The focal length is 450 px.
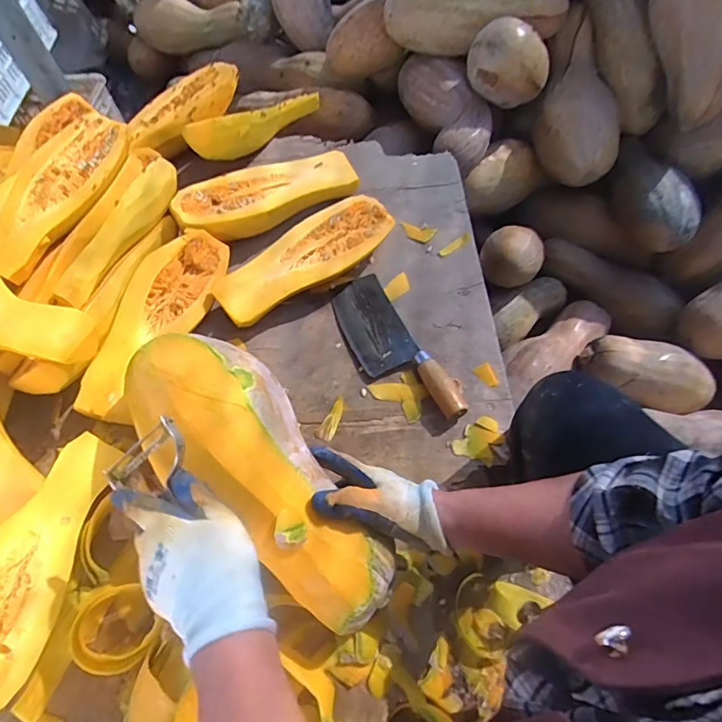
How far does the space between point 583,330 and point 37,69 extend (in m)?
1.115

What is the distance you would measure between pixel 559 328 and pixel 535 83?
1.552 ft

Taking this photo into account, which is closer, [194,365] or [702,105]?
[194,365]

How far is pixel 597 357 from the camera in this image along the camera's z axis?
0.795 metres

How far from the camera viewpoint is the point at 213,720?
10.85 inches

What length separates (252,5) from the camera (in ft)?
4.156

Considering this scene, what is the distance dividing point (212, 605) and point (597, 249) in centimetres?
98.8

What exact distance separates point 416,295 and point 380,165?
0.282 metres

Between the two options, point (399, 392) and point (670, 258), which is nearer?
point (399, 392)

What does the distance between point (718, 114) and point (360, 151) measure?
2.272 ft

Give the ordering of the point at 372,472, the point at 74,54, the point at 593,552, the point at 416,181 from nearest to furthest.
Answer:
the point at 593,552, the point at 372,472, the point at 416,181, the point at 74,54

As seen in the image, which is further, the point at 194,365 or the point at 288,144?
the point at 288,144

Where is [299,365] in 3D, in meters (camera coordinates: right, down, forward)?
(-0.088, 0.007, 0.652)

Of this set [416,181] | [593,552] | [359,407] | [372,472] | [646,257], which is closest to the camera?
[593,552]

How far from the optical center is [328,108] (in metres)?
1.039

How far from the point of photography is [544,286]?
95.0 centimetres

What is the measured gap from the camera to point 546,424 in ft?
1.442

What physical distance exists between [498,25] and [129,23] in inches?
56.82

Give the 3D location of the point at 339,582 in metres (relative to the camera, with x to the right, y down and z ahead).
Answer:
(-0.019, 0.197, 0.404)

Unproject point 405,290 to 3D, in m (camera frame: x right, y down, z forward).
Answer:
(0.069, -0.109, 0.699)

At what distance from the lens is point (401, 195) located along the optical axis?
0.793 meters

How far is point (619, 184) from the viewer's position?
0.939 m

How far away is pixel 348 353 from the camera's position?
2.135ft
